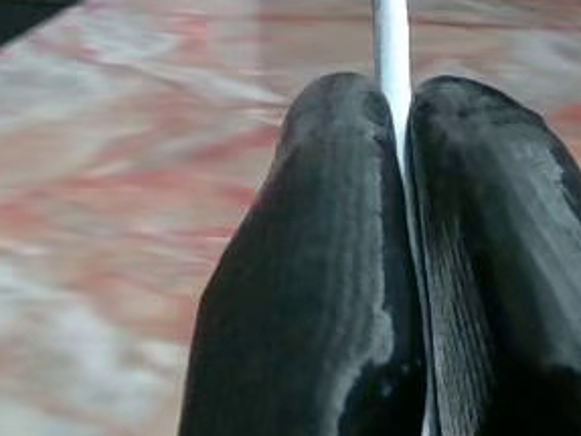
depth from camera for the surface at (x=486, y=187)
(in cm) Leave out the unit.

7.1

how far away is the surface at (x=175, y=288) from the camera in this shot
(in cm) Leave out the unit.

34.0

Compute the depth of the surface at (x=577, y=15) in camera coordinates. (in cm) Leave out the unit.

79.3

